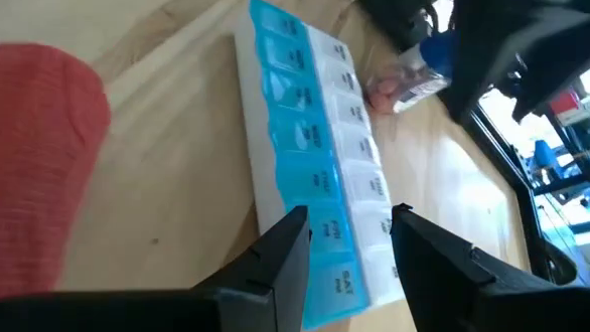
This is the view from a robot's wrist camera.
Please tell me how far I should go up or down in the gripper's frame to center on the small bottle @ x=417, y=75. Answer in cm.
up by 2.7
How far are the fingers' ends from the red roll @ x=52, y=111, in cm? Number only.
9.7
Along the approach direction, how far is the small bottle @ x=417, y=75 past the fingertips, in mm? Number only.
192
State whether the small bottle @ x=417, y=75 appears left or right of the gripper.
right
